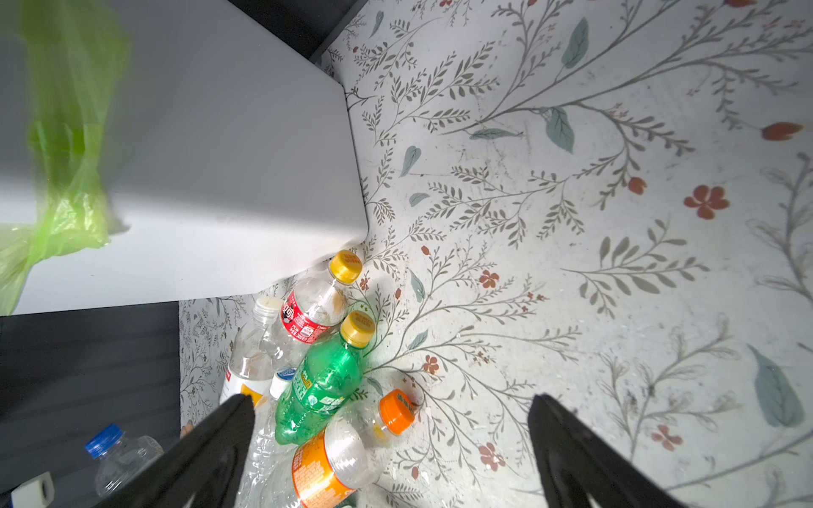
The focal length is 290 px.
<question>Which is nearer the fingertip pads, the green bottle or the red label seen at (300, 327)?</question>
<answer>the green bottle</answer>
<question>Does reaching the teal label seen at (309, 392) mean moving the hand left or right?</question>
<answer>left</answer>
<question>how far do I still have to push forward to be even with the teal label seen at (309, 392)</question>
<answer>0.122 m</answer>
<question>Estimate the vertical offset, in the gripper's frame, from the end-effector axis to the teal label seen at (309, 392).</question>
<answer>0.148 m down</answer>
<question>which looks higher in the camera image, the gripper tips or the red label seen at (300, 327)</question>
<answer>the red label seen at (300, 327)</answer>
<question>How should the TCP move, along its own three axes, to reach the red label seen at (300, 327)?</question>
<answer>0.090 m left, then 0.111 m down, then 0.165 m forward</answer>
